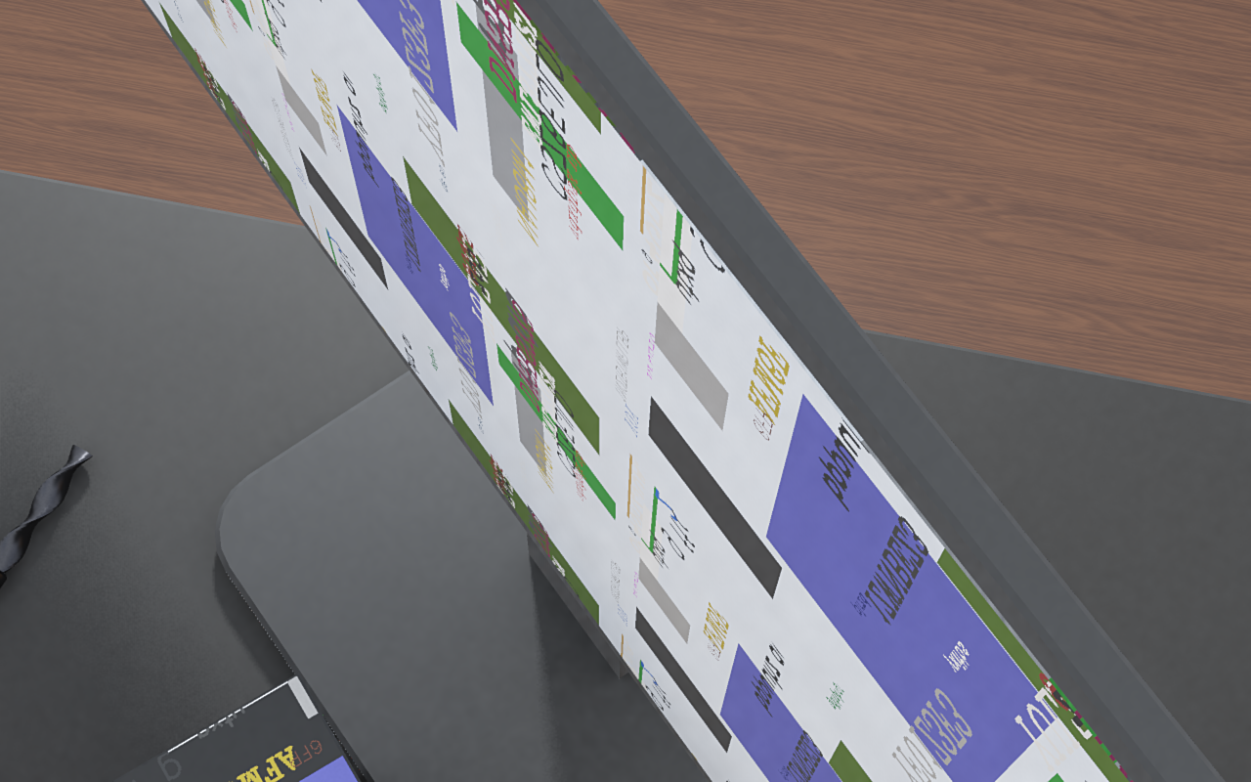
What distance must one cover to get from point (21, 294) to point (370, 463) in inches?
5.93

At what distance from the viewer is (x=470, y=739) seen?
0.758m

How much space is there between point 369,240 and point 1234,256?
1.279 m

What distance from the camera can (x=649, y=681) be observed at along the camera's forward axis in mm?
642

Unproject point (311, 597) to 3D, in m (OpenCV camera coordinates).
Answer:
(-0.110, 0.072, 0.774)

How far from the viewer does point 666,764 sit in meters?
0.756

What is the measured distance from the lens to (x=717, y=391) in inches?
15.15

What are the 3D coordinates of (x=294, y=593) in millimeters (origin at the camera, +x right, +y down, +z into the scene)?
(-116, 71, 775)

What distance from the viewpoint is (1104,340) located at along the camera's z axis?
1742 millimetres

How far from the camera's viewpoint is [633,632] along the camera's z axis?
0.615 m

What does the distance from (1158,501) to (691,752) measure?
9.40 inches

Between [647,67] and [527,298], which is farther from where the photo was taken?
[527,298]

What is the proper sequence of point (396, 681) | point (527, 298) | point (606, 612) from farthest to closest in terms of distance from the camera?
1. point (396, 681)
2. point (606, 612)
3. point (527, 298)

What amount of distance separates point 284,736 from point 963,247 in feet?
4.051

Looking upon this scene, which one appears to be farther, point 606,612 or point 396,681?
point 396,681

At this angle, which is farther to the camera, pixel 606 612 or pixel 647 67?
pixel 606 612

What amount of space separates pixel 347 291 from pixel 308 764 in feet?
0.859

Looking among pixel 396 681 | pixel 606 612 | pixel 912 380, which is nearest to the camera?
pixel 606 612

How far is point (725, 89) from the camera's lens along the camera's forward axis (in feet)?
5.948

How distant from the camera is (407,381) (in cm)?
80.2

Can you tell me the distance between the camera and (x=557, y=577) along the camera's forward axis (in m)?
0.753

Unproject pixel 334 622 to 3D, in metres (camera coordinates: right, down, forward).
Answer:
(-0.101, 0.081, 0.771)

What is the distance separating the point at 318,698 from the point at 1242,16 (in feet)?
4.309
